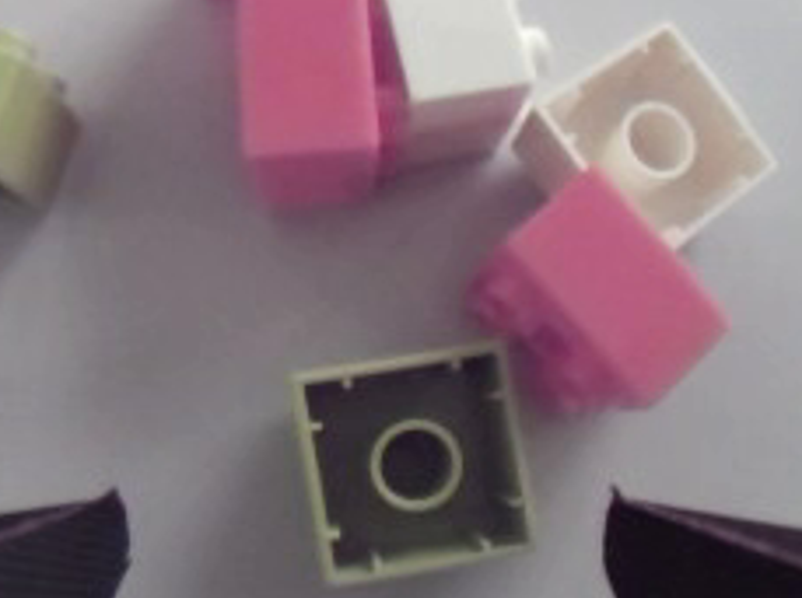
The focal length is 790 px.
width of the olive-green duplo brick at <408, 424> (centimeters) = 3.2
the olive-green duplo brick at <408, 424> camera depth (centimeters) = 11.4
